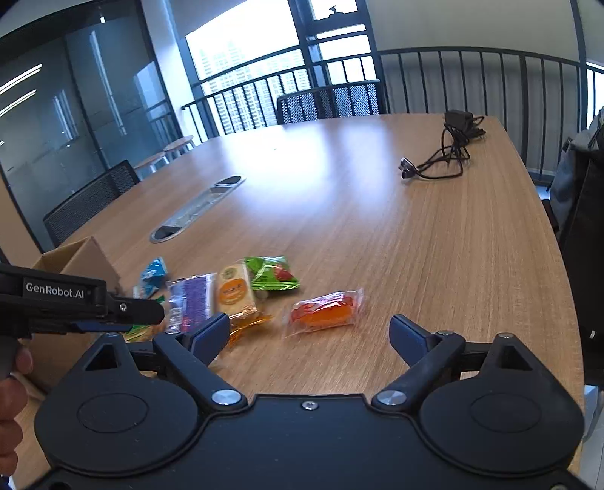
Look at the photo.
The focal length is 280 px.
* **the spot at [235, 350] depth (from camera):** 9.1 inches
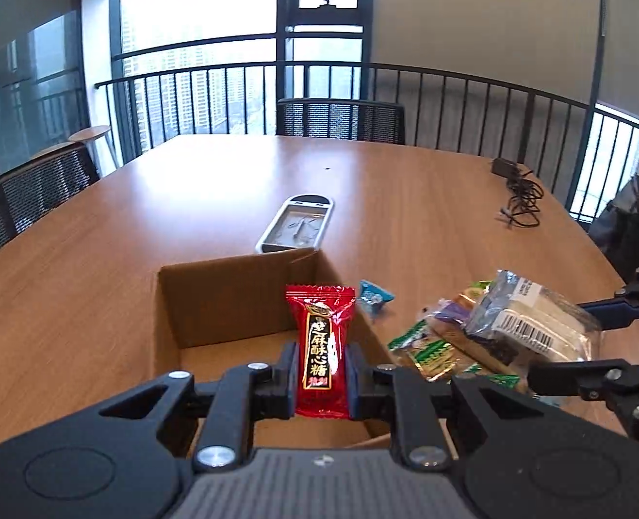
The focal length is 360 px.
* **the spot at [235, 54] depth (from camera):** 74.5 inches
